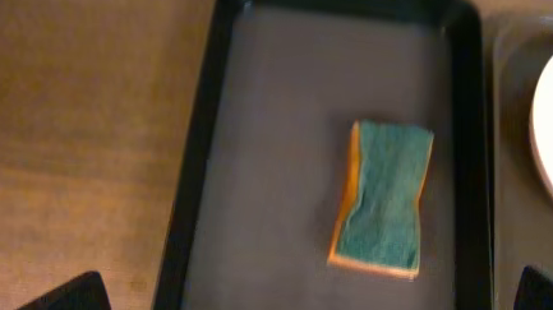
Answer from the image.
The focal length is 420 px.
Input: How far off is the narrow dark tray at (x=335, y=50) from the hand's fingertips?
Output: It measures 252 mm.
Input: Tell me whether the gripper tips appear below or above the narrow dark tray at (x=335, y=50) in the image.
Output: The gripper tips appear below the narrow dark tray at (x=335, y=50) in the image.
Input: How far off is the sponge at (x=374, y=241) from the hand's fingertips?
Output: It measures 158 mm.
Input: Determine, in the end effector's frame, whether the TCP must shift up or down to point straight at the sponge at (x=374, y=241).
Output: Move down.
